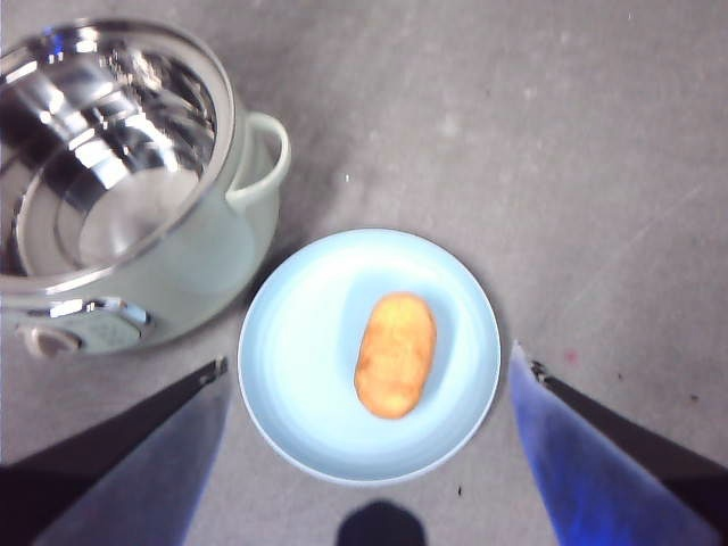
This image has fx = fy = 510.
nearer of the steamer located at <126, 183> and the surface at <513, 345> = the surface at <513, 345>
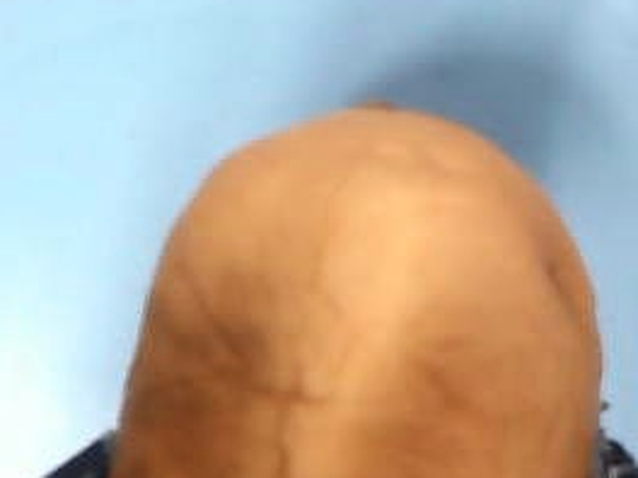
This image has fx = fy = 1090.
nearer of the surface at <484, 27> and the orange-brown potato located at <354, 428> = the orange-brown potato located at <354, 428>
